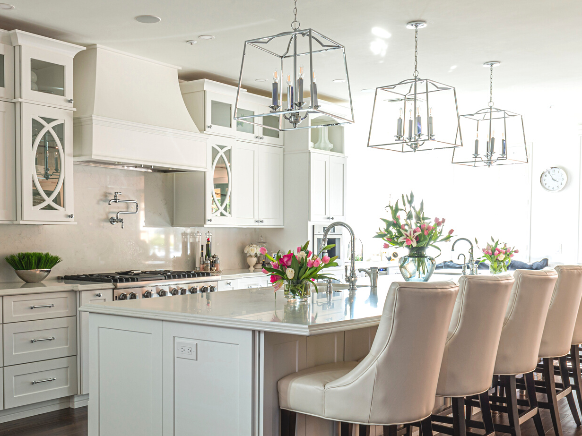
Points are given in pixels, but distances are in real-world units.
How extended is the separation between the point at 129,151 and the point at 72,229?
2.67ft

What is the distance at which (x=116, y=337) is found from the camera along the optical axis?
3078 mm

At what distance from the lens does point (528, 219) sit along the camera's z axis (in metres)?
8.59

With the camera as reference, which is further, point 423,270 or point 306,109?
point 423,270

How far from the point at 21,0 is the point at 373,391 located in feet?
10.7

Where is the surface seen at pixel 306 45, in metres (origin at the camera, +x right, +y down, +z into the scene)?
(0.12, -1.36, 5.22)

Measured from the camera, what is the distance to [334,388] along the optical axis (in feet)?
8.14

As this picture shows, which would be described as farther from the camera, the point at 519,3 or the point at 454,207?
the point at 454,207

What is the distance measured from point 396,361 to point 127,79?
372 centimetres

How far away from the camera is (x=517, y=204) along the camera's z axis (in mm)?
8718

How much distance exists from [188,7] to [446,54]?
2.20m

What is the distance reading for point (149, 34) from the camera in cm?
475

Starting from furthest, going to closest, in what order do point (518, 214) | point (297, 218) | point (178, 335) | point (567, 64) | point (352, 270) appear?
point (518, 214), point (297, 218), point (567, 64), point (352, 270), point (178, 335)

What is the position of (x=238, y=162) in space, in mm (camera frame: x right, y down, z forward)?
(-502, -527, 6254)

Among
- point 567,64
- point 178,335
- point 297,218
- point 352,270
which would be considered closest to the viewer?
point 178,335

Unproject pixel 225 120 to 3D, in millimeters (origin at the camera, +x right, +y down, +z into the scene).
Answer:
(-616, -908, 6094)

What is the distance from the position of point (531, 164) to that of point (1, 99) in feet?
21.7

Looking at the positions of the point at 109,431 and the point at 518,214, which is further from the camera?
the point at 518,214

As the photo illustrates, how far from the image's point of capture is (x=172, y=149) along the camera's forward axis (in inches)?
212

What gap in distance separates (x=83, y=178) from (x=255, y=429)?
329cm

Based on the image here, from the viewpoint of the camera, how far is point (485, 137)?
16.9ft

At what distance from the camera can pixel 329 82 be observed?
6250mm

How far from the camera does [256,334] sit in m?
2.60
